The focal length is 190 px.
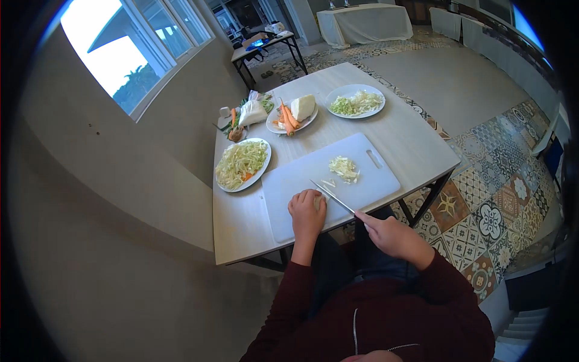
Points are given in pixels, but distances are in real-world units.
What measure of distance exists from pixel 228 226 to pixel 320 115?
50.5cm

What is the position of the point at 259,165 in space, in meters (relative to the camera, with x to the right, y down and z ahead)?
(-0.108, -0.067, 0.591)

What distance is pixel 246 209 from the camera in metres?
0.548

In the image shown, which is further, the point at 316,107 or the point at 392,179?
the point at 316,107

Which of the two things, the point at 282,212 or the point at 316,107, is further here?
the point at 316,107

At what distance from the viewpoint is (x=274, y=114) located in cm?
70.5

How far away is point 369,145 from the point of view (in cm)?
50.8

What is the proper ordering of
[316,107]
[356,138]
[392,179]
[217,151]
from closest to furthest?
[392,179]
[356,138]
[316,107]
[217,151]

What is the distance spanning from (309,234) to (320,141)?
1.022 feet

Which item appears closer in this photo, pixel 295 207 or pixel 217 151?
pixel 295 207

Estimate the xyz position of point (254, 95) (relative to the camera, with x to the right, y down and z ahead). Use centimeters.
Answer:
(-17.4, -41.4, 76.9)

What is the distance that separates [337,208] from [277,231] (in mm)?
167

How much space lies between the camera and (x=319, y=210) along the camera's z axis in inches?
17.07

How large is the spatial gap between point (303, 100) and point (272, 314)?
64.1 cm

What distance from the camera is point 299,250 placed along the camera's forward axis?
40.9cm

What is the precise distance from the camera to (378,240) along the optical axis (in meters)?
0.303

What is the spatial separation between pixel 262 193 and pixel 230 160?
0.515 ft

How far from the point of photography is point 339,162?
0.491 meters

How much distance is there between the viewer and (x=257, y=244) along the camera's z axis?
47.2cm

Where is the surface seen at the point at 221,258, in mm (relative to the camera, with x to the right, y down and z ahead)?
(-206, 211, 487)

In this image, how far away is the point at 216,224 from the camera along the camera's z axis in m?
0.561

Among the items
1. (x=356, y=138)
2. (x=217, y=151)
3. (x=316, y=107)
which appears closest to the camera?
(x=356, y=138)

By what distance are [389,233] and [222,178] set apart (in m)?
0.522
